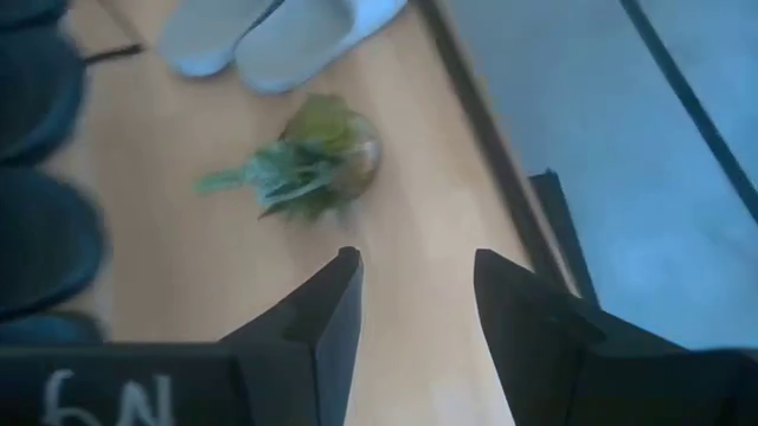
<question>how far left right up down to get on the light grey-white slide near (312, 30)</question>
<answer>left: 0.088 meters, up: 0.097 meters</answer>
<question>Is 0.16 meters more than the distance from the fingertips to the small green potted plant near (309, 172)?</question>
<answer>no</answer>
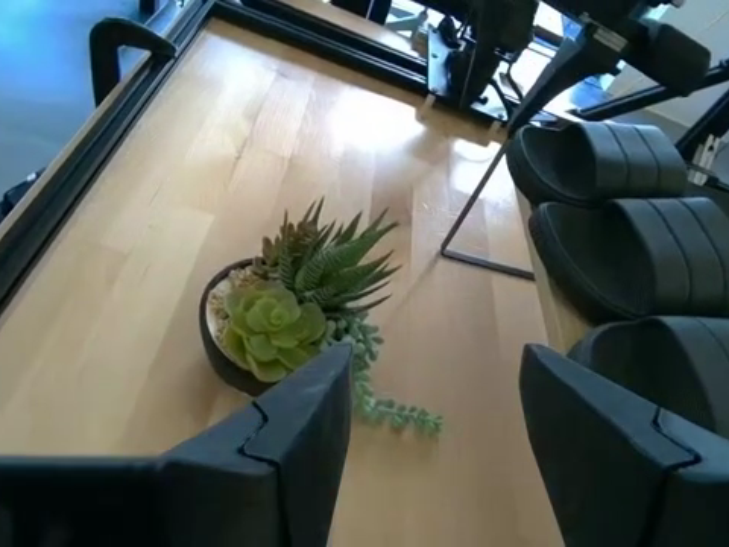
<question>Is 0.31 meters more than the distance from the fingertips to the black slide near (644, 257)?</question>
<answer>yes</answer>
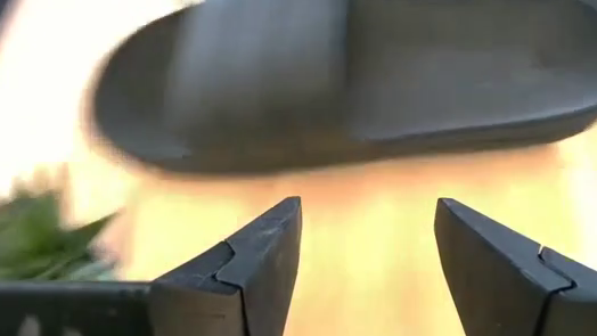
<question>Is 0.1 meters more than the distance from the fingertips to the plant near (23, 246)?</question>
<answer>no</answer>
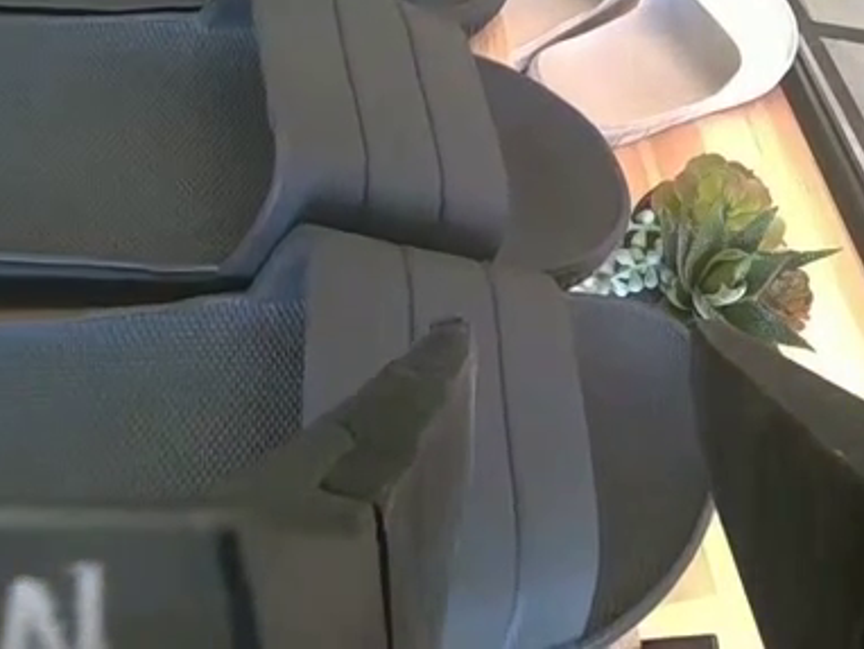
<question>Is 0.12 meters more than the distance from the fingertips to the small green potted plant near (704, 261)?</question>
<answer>no</answer>
